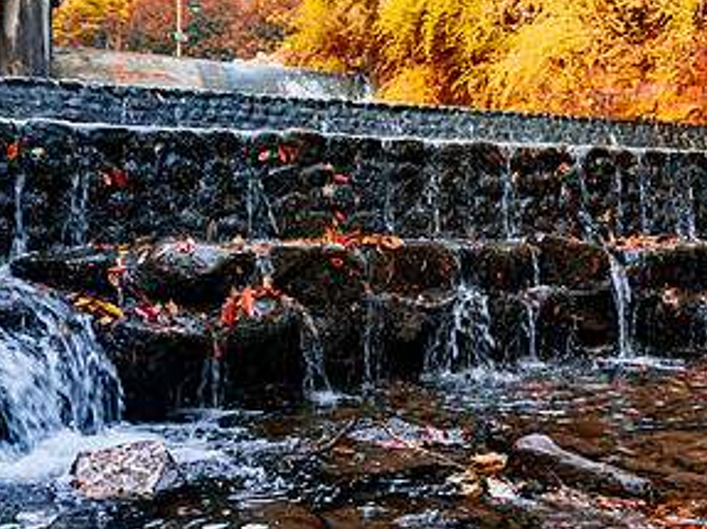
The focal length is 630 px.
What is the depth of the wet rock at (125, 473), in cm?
206.6
